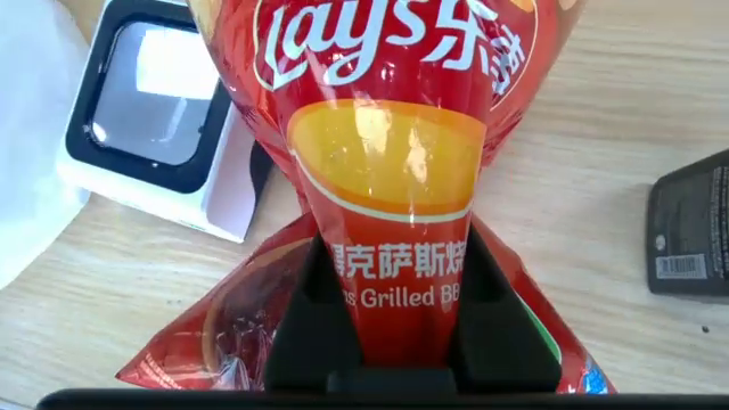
Seen from the camera, which is farther off, point (272, 283) or point (612, 214)? Answer: point (612, 214)
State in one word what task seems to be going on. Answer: Grasping
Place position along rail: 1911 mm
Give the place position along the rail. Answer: 1911 mm
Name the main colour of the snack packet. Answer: Red
Which is at less depth: point (50, 186) or the small black labelled box seen at (689, 228)? Answer: small black labelled box seen at (689, 228)
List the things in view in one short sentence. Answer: A red Lay's chip bag, black gripper fingers, a white device with a black-framed panel, a dark box with a barcode and a whitish object at the left edge are on or above a light wooden surface.
